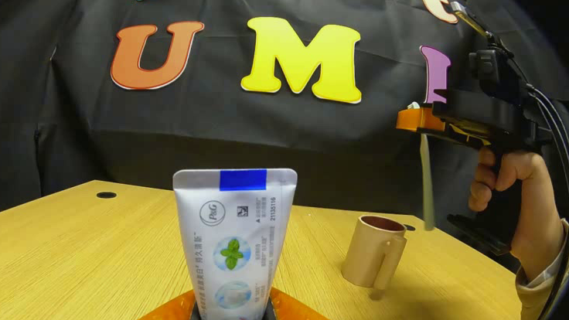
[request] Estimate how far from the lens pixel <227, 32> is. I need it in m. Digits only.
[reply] 0.647
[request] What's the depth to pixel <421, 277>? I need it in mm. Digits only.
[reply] 327
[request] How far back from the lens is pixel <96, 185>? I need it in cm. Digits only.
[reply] 55.5
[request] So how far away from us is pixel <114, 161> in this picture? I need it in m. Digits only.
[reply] 0.587
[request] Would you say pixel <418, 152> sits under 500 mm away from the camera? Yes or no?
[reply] no
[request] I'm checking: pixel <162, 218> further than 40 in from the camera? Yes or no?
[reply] no
